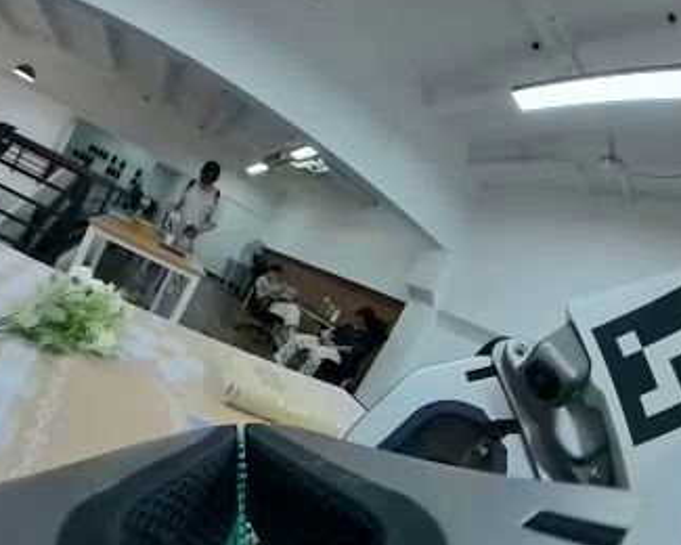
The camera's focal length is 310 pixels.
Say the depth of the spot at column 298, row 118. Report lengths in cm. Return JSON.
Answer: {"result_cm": 268.3}
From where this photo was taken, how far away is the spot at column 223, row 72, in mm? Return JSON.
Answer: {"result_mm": 2224}
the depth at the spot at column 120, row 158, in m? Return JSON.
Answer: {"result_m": 3.881}
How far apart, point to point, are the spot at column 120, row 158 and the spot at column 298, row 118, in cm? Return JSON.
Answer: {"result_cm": 319.8}
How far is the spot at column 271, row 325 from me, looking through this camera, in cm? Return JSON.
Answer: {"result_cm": 435.4}
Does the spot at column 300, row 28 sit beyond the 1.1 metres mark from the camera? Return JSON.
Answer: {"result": true}
